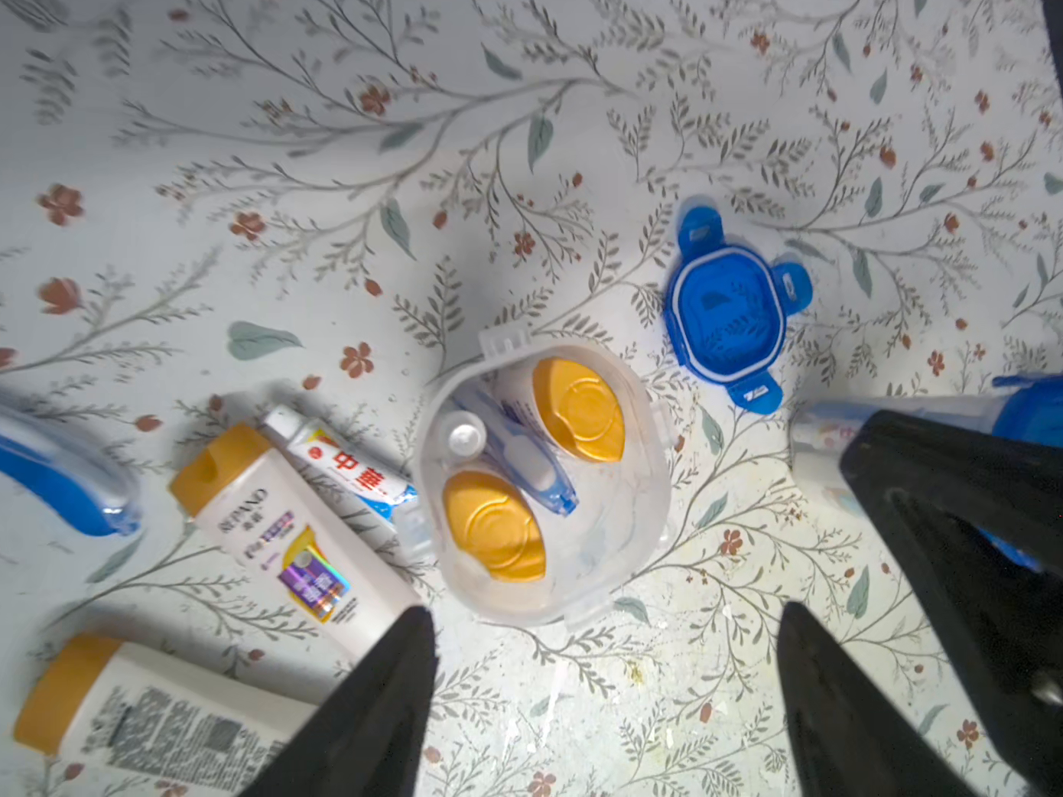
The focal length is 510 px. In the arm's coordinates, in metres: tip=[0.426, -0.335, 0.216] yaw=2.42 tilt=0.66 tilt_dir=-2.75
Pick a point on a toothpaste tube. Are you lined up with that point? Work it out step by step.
Toothpaste tube: pixel (363, 476)
Spot straight below the gripper: (523, 533)
Gap right in the image ≈ -0.057 m
Gap up in the image ≈ 0.006 m
Image right, in the arm's axes = (cos(yaw), sin(yaw)) = (cos(2.42), sin(2.42)) = (-0.751, 0.661)
Image up, in the arm's axes = (-sin(yaw), cos(yaw)) = (-0.661, -0.751)
Move = gap right * image right + gap up * image up = -0.057 * (-0.751, 0.661) + 0.006 * (-0.661, -0.751) = (0.039, -0.042) m
Target = tip + move = (0.426, -0.335) + (0.039, -0.042) = (0.465, -0.377) m
Length of the move = sqrt(0.039^2 + (-0.042)^2) = 0.057 m
Lined up (within 0.02 m)? 0.057 >= 0.02, so no
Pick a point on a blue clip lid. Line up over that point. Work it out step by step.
Blue clip lid: pixel (730, 297)
Spot straight below the gripper: (523, 533)
Gap right in the image ≈ 0.157 m
Gap up in the image ≈ 0.101 m
Image right, in the arm's axes = (cos(yaw), sin(yaw)) = (cos(2.42), sin(2.42)) = (-0.751, 0.661)
Image up, in the arm's axes = (-sin(yaw), cos(yaw)) = (-0.661, -0.751)
Move = gap right * image right + gap up * image up = 0.157 * (-0.751, 0.661) + 0.101 * (-0.661, -0.751) = (-0.185, 0.028) m
Target = tip + move = (0.426, -0.335) + (-0.185, 0.028) = (0.241, -0.307) m
Length of the move = sqrt((-0.185)^2 + 0.028^2) = 0.187 m
Lined up already (within 0.02 m)? 0.187 >= 0.02, so no
